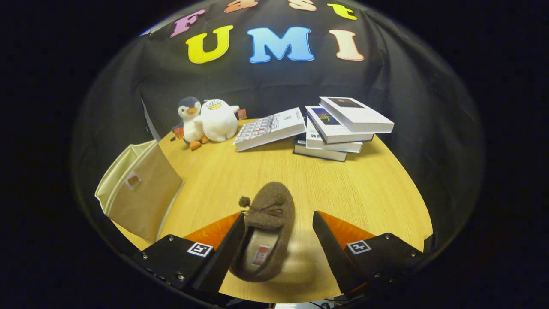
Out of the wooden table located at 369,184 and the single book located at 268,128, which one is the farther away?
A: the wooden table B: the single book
B

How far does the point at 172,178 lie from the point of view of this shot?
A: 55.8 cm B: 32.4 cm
B

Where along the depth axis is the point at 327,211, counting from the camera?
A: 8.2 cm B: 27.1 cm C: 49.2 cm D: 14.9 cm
B

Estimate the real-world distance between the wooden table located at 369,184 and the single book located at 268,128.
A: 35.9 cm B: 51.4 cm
A

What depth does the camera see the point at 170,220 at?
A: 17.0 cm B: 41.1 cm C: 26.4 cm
C

